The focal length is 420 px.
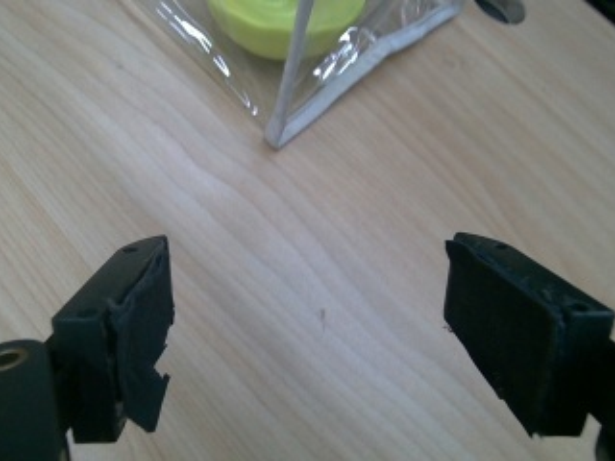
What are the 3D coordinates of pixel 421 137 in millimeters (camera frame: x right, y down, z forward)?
(69, -57, 260)

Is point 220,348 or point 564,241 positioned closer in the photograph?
point 220,348

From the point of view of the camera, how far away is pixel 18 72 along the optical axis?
19.5 centimetres

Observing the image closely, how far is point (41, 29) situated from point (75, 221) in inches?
4.41

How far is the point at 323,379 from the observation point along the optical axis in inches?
7.35

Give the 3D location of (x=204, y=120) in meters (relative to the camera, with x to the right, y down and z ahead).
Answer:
(-0.054, -0.058, 0.217)

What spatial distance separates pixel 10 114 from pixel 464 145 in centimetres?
25.1

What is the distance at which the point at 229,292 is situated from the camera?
0.615 feet

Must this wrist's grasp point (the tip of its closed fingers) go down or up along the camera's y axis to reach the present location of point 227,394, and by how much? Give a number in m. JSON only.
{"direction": "down", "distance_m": 0.062}

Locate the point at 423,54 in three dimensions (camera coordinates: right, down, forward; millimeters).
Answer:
(78, -119, 289)

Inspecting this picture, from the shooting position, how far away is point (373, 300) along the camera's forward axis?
20.9 cm

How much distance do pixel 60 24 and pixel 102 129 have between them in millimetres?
70

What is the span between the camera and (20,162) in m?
0.179

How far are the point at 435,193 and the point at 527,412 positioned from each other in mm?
184

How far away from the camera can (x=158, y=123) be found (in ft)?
0.680

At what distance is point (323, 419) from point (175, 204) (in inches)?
4.63

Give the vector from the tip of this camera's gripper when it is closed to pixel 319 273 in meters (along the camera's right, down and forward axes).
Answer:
(0.005, 0.015, 0.092)

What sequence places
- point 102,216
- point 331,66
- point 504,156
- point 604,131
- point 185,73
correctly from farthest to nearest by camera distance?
point 604,131, point 504,156, point 331,66, point 185,73, point 102,216

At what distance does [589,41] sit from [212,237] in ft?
1.164

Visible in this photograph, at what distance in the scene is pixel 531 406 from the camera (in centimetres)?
7.3

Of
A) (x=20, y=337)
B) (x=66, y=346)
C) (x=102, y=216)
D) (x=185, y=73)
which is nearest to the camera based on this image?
(x=66, y=346)

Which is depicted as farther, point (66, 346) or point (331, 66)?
point (331, 66)

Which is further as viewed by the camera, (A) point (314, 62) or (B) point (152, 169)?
(A) point (314, 62)

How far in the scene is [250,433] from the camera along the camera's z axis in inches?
6.65

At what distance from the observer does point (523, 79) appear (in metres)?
0.311

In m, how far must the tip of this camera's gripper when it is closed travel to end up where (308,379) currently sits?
0.093

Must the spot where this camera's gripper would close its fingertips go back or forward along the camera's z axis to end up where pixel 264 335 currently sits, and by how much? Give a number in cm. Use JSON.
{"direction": "forward", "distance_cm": 7.3}
